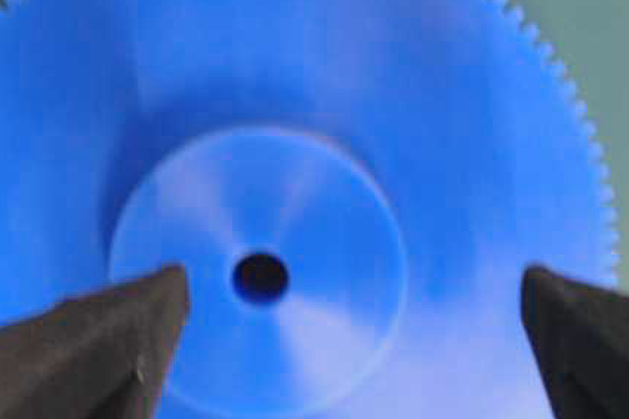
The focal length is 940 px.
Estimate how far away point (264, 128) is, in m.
0.18
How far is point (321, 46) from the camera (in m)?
0.18
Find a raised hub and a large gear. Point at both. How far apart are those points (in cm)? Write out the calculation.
Raised hub: at (258, 277), depth ~ 19.2 cm
Large gear: at (370, 122), depth ~ 18.6 cm
Offset in the image plane ~ 3.8 cm
Depth offset = 19.2 - 18.6 = 0.6 cm
Distance = sqrt(offset in the image plane**2 + depth offset**2) = sqrt(3.8**2 + 0.6**2) = 3.8 cm
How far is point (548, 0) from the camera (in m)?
0.20
